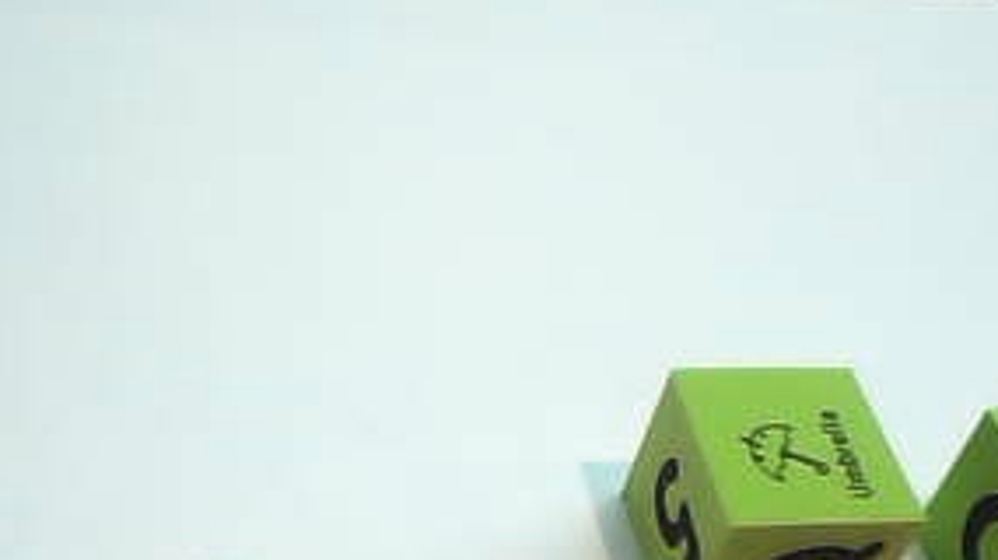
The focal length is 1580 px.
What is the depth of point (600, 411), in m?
0.459
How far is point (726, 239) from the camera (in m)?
0.534
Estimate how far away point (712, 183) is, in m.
0.557
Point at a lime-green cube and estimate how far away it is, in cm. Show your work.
Pixel: (772, 505)
Opposite edges: (629, 510), (912, 495)
Apparent size = √((912 - 629)² + (510 - 495)²) = 283 px
Physical size ≈ 7.4 cm
Distance = focal length × physical size / apparent size = 1580 × 7.4 / 283 = 41.3 cm
